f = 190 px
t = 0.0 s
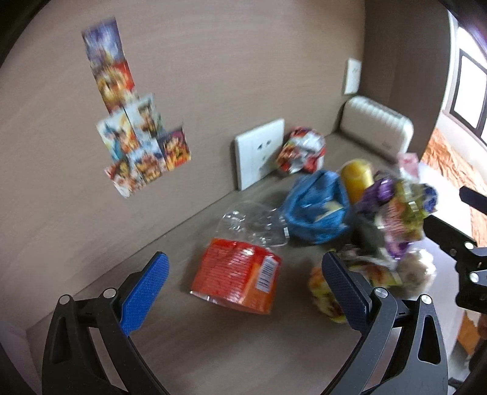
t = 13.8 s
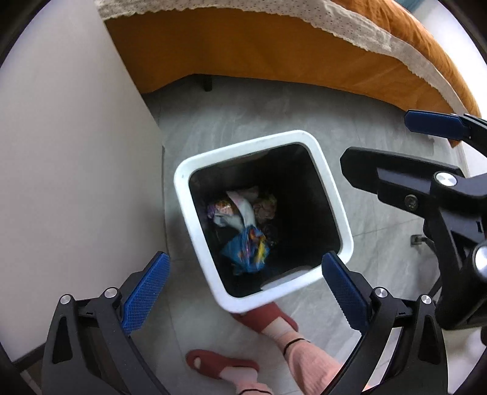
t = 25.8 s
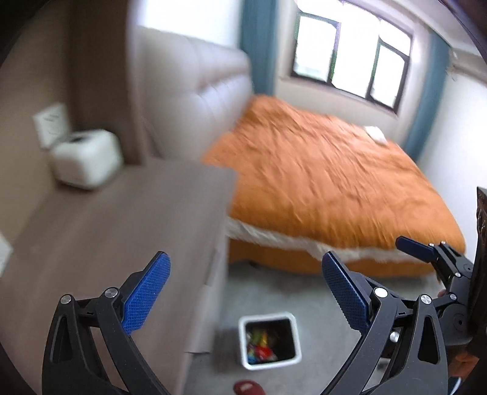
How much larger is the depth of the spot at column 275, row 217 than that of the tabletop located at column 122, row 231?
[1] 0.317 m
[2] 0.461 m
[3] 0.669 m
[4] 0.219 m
[2] 0.461 m
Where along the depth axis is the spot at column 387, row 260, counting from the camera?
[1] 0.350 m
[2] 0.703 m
[2] 0.703 m
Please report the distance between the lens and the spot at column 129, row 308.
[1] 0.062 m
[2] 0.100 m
[1] 0.062 m
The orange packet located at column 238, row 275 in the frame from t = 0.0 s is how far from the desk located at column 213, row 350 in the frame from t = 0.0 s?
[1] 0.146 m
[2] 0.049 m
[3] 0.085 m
[3] 0.085 m
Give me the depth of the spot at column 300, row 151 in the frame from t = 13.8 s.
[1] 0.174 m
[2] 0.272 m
[2] 0.272 m
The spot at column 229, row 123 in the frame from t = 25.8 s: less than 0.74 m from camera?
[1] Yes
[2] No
[2] No
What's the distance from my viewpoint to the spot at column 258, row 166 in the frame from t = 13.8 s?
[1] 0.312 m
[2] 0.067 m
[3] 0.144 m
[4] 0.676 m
[1] 0.312 m
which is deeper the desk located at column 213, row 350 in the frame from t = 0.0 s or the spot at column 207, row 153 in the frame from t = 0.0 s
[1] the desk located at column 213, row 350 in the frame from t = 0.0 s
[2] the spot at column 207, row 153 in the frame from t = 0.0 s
[2] the spot at column 207, row 153 in the frame from t = 0.0 s
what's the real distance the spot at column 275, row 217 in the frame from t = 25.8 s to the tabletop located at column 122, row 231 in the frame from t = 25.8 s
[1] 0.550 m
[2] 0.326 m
[1] 0.550 m
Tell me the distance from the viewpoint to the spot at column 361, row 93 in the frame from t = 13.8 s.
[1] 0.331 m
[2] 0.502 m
[2] 0.502 m
